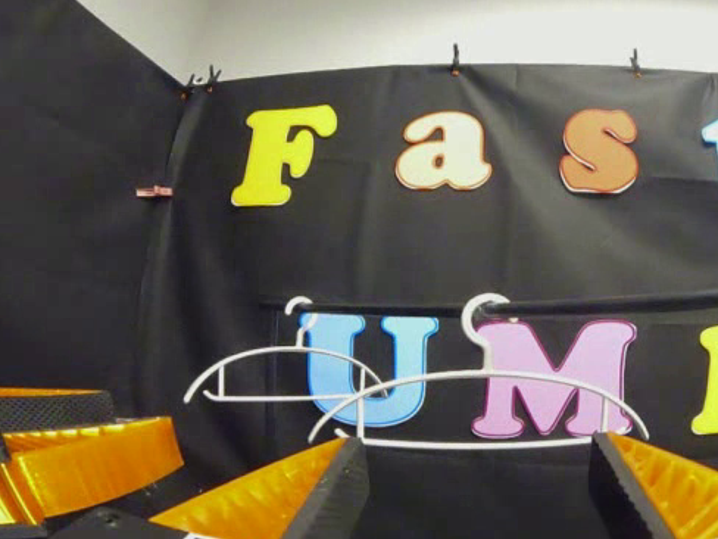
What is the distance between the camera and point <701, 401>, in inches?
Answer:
30.5
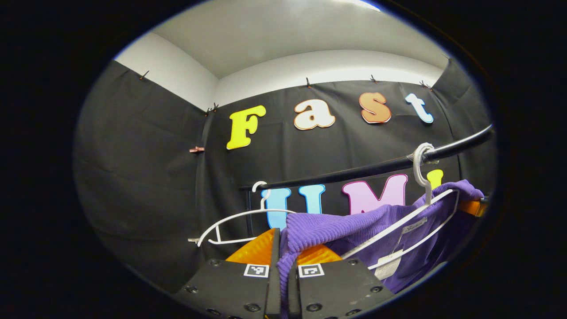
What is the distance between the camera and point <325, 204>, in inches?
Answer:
24.2
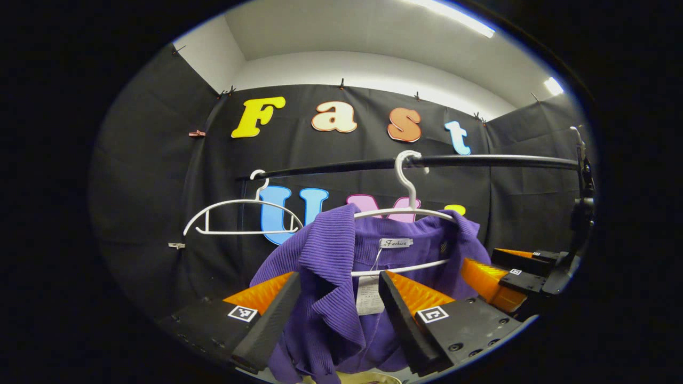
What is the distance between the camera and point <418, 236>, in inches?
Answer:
9.3
